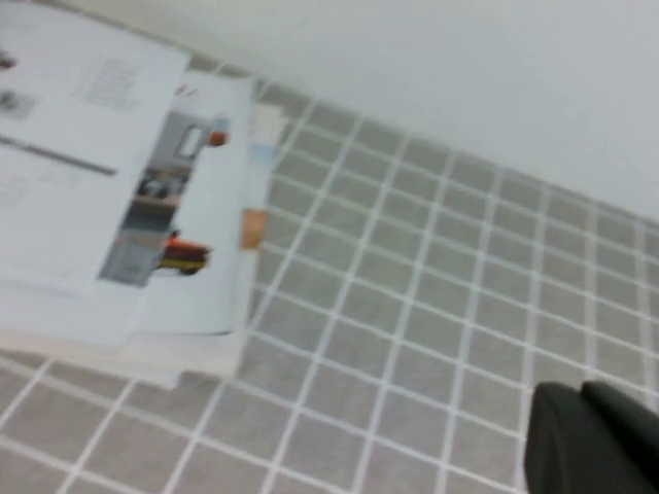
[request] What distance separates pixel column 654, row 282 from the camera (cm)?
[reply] Around 55.3 cm.
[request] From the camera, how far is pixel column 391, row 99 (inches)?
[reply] Around 23.3 in.
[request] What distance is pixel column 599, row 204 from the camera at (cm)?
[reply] Around 61.0 cm.
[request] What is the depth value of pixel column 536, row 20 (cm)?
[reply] Around 51.1 cm.
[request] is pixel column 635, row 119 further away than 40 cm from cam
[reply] Yes.
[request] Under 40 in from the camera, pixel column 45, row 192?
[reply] Yes.
